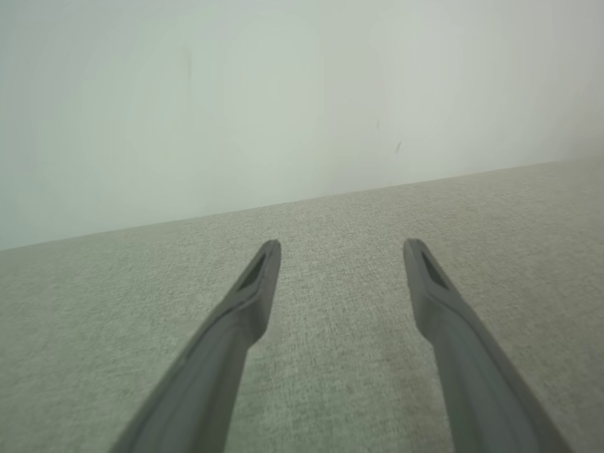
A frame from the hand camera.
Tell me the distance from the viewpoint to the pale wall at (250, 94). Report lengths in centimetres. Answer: About 41.5 cm
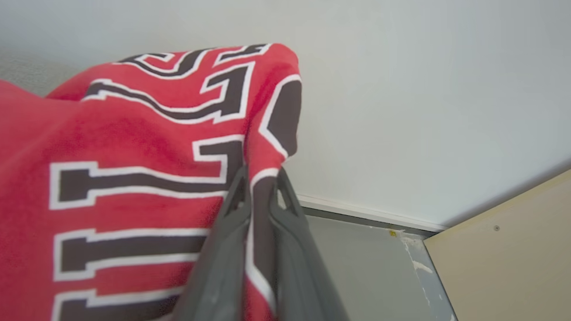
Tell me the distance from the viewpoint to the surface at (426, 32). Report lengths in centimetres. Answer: About 36.2 cm
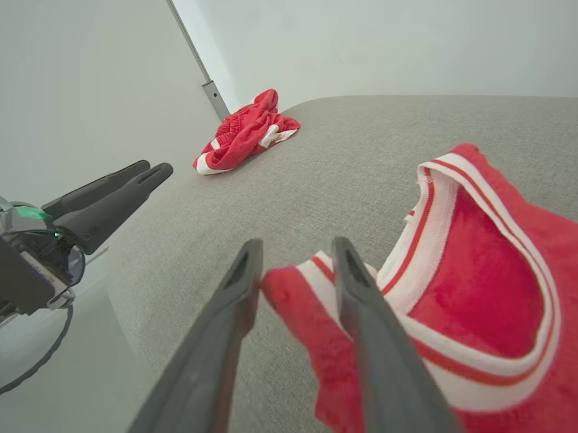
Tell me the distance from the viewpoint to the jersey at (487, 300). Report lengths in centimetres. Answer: About 14.0 cm
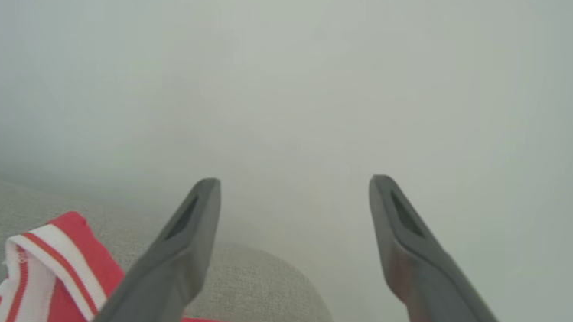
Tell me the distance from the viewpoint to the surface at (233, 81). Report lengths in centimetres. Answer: About 35.1 cm
